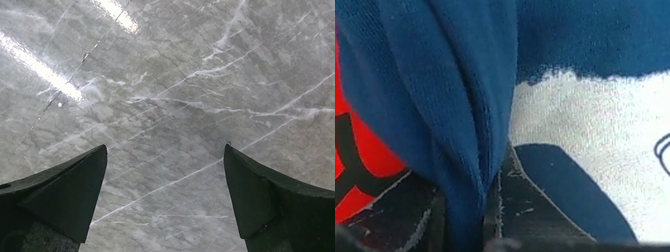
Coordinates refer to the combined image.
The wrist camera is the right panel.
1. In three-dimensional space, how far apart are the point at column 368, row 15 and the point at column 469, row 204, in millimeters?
52 millimeters
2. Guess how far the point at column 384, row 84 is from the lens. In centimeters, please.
11.4 centimeters
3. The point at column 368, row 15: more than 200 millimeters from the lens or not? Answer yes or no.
no
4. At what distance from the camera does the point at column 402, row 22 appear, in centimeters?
10.6 centimeters
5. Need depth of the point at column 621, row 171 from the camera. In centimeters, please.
15.6 centimeters
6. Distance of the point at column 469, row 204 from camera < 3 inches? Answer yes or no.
no
